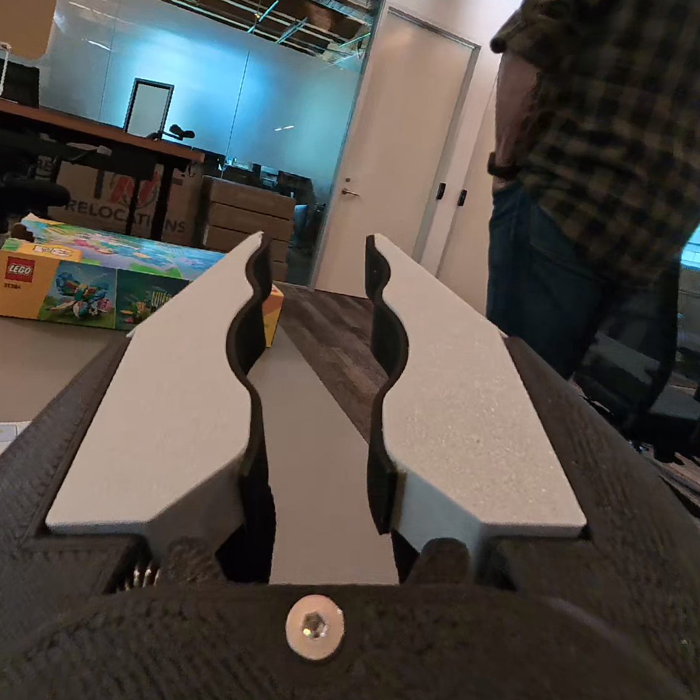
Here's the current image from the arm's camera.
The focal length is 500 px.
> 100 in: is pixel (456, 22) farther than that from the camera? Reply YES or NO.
YES.
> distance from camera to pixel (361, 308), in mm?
About 4142 mm.
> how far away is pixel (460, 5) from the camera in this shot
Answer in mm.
About 3842 mm.
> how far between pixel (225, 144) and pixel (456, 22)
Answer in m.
About 2.204 m.
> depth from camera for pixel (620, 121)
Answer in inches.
About 31.3 in.
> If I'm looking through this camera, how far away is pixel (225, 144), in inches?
About 144.9 in.
